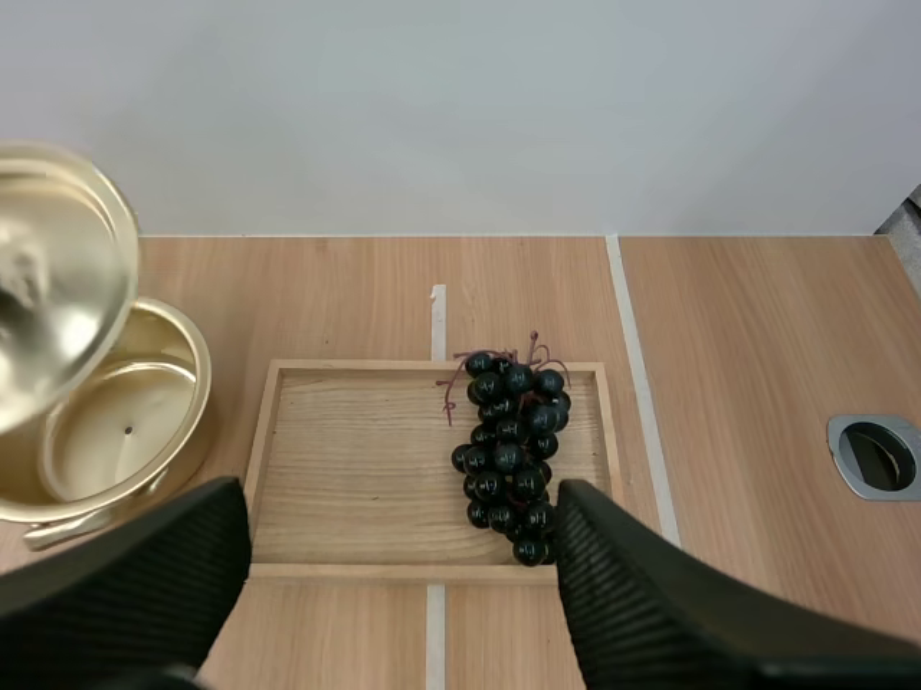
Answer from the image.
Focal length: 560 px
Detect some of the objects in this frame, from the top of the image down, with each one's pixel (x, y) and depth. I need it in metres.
- gold pot lid: [69, 237], 0.289 m
- black grape bunch: [523, 407], 0.394 m
- gold metal pot: [141, 424], 0.418 m
- wooden tray: [351, 475], 0.403 m

